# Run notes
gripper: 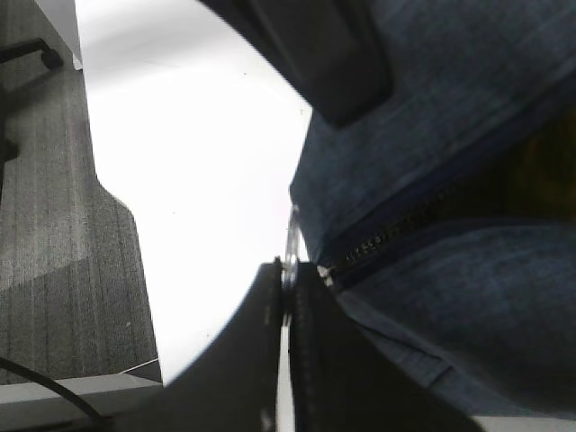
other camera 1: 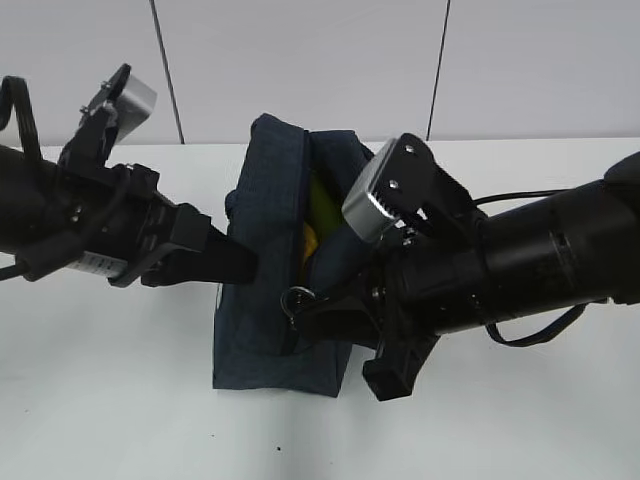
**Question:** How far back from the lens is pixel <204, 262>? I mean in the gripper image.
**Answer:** Pixel <204, 262> sits about 316 mm away.

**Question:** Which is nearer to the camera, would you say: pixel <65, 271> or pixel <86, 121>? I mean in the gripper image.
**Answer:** Pixel <65, 271>, I think.

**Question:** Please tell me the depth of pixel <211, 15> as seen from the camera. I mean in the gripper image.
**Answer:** Estimated at 469 mm.

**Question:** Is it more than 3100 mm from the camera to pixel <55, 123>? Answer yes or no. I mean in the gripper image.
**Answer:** no

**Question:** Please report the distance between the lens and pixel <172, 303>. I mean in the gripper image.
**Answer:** Its depth is about 303 mm.

